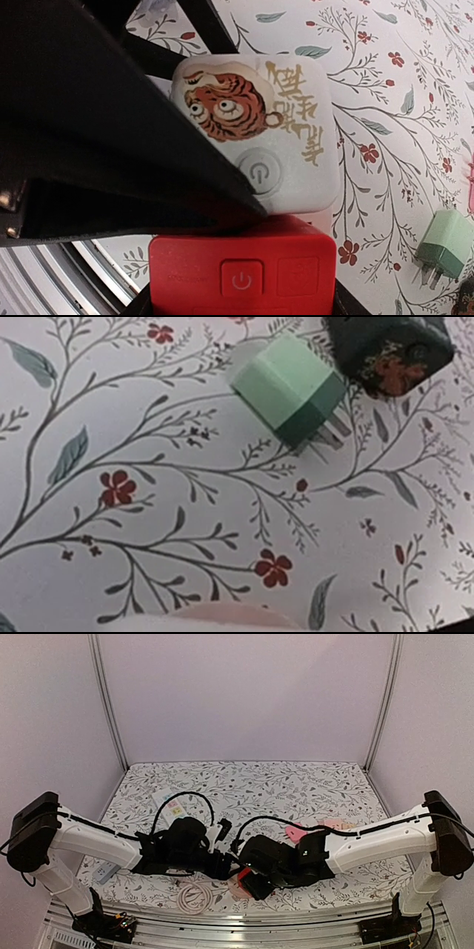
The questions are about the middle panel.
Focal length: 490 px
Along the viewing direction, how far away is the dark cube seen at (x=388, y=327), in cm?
24.2 centimetres
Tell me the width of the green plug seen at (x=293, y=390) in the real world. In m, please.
0.043 metres
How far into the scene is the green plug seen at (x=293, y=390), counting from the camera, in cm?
21.4 centimetres
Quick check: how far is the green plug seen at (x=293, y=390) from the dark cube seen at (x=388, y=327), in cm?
8.3 centimetres
